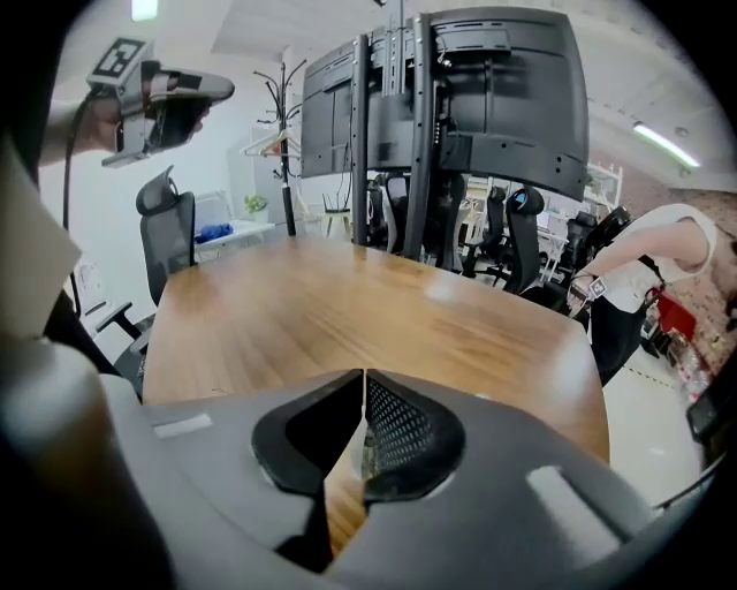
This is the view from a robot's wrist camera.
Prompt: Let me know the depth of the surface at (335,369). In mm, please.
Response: approx. 179 millimeters

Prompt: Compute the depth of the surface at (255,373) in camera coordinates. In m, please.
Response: approx. 0.165 meters

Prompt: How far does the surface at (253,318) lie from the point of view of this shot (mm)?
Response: approx. 245 millimeters

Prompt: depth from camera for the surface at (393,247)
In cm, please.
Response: approx. 128.0 centimeters

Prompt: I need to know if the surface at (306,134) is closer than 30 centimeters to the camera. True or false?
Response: false

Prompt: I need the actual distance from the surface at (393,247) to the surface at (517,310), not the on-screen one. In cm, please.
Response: approx. 108.3 centimeters

